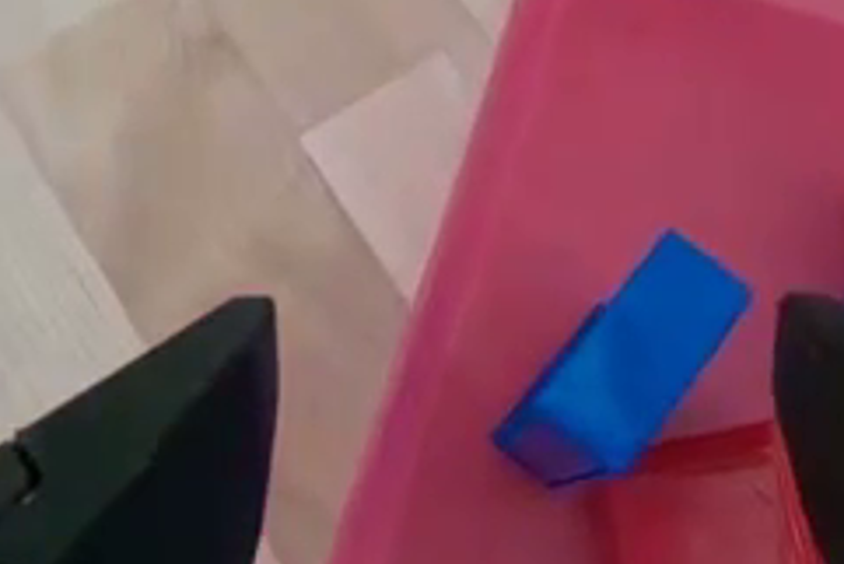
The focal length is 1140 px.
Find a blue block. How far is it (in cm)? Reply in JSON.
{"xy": [583, 425], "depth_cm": 16.1}
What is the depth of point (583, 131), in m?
0.24
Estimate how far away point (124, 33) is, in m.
0.24
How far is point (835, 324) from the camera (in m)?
0.10
